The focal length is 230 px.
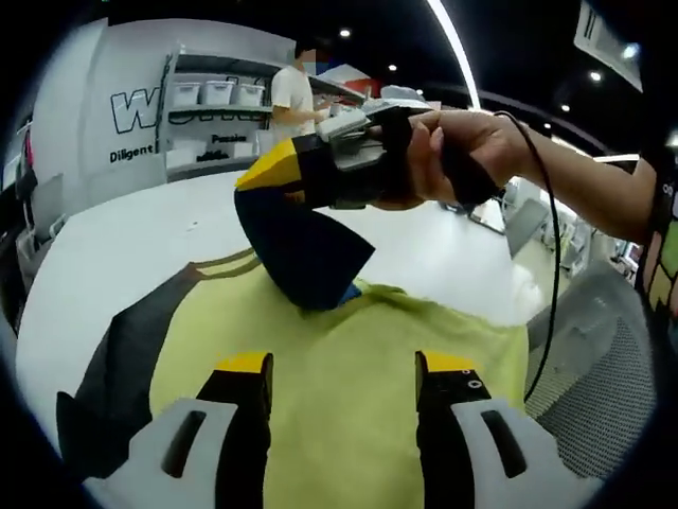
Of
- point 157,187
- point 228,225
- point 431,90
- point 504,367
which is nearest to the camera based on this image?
point 504,367

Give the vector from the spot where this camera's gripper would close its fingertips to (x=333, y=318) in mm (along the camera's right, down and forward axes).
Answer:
(-9, 17, 106)

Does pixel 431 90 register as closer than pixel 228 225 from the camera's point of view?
No

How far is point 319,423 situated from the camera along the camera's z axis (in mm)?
130

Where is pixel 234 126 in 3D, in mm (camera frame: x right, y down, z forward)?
(-1374, -1604, 2254)

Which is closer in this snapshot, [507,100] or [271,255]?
[271,255]

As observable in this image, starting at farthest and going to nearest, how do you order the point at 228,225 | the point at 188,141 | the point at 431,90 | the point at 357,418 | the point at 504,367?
the point at 431,90, the point at 188,141, the point at 228,225, the point at 504,367, the point at 357,418

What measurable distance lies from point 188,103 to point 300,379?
2.261 meters

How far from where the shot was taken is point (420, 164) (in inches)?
5.59

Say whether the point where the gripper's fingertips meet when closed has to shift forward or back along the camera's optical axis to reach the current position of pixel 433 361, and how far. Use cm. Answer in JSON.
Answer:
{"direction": "back", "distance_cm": 2.9}

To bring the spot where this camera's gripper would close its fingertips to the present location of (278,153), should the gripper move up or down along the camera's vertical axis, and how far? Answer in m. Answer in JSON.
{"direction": "up", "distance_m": 0.117}

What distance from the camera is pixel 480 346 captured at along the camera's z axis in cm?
20.6

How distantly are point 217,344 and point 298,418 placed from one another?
0.333ft

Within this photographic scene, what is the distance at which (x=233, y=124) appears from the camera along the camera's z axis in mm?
2230

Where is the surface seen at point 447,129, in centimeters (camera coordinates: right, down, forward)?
(7.8, -9.3, 13.7)

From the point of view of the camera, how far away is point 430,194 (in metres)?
0.158

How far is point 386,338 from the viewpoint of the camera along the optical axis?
0.215 m

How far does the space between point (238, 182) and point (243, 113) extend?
2.981 m

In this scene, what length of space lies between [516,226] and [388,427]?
1.122 meters

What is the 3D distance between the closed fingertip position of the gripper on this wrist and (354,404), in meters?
0.073

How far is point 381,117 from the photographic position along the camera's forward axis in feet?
0.447

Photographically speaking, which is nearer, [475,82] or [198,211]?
[198,211]

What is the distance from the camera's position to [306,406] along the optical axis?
0.465 ft

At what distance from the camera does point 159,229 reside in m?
0.358

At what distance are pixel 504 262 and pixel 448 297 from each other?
28.0cm

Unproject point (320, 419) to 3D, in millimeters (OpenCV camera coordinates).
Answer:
(-17, 122, 134)

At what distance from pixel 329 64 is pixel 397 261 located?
4.351 meters
